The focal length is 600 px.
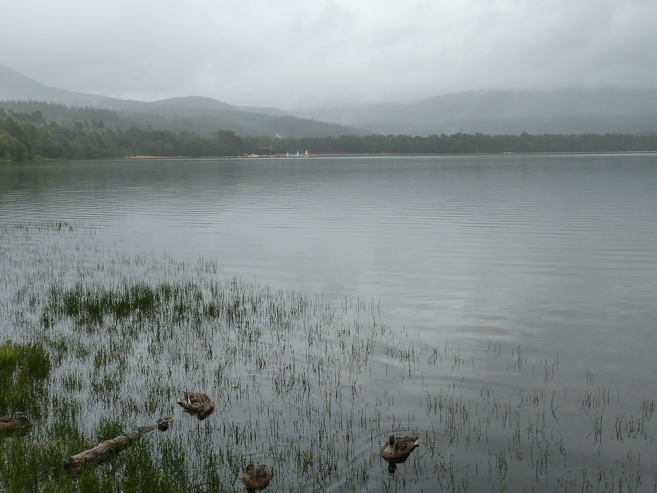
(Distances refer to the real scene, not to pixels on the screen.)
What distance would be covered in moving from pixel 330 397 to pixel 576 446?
4.64 m

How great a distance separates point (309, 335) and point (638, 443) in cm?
854

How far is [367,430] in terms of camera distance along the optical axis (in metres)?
10.9

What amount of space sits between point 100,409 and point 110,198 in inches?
2406

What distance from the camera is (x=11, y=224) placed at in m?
41.8

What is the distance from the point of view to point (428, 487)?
9109mm

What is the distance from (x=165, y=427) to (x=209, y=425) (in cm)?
78

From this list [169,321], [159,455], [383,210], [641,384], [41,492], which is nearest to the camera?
[41,492]

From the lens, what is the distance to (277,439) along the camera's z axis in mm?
10431

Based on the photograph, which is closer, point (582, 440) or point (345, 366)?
point (582, 440)

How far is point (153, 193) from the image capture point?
76.4 meters

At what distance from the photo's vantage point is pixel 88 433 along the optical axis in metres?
10.3

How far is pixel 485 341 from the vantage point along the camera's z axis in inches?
643

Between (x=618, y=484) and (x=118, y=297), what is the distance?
15804 millimetres

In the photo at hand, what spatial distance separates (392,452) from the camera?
967cm

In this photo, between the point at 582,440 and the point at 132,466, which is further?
the point at 582,440

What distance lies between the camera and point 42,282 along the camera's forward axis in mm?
23058

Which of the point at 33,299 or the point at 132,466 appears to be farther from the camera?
the point at 33,299

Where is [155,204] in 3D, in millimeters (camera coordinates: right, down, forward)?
(-17798, -4327, 61151)

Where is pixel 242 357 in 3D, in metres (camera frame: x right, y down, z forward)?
(-2.11, 2.71, 14.65)

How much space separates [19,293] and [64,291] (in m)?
1.55

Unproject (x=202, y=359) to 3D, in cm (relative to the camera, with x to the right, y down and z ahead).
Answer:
(-305, 273, 1448)

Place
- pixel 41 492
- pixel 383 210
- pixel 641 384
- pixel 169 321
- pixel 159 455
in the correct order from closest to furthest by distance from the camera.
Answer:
pixel 41 492 → pixel 159 455 → pixel 641 384 → pixel 169 321 → pixel 383 210
